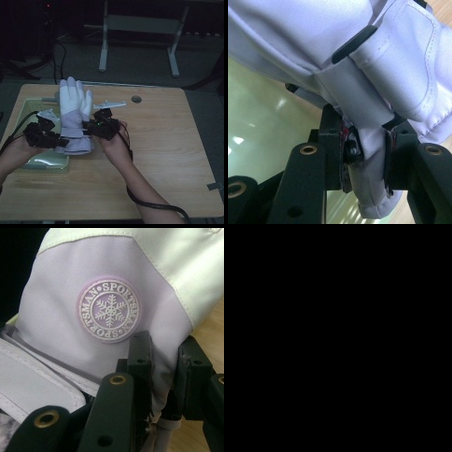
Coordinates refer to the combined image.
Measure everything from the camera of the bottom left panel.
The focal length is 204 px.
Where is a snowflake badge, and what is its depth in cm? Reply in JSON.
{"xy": [108, 312], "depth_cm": 9.1}
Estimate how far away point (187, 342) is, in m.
0.09
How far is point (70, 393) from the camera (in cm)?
8.4
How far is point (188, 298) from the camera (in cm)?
8.9
